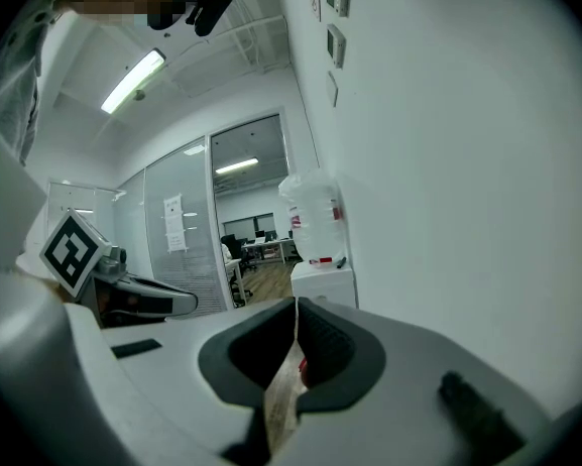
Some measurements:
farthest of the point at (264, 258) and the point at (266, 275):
the point at (264, 258)
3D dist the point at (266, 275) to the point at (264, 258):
1.0 m
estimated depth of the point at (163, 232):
1.7 m
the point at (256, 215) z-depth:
4.6 m
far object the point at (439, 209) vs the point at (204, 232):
the point at (204, 232)
